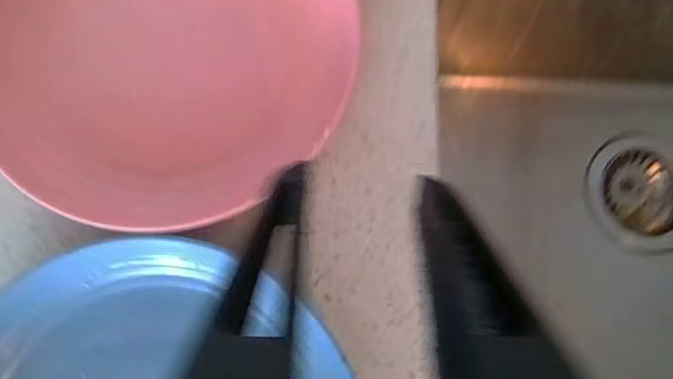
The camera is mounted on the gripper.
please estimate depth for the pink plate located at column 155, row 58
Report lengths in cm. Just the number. 28.0
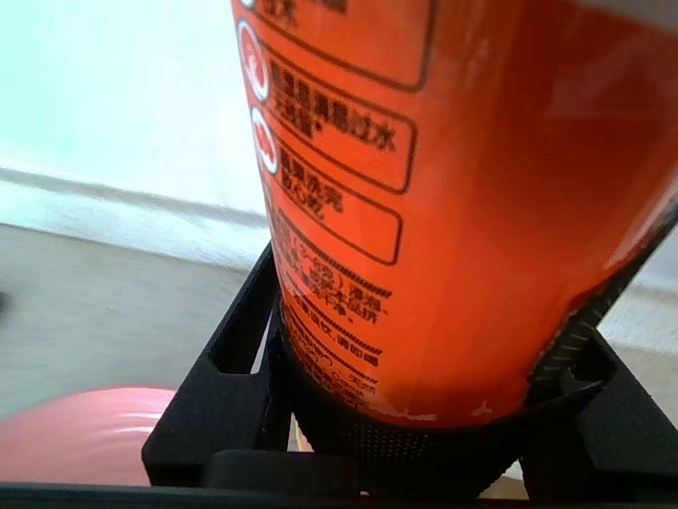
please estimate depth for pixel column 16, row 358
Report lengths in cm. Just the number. 27.9
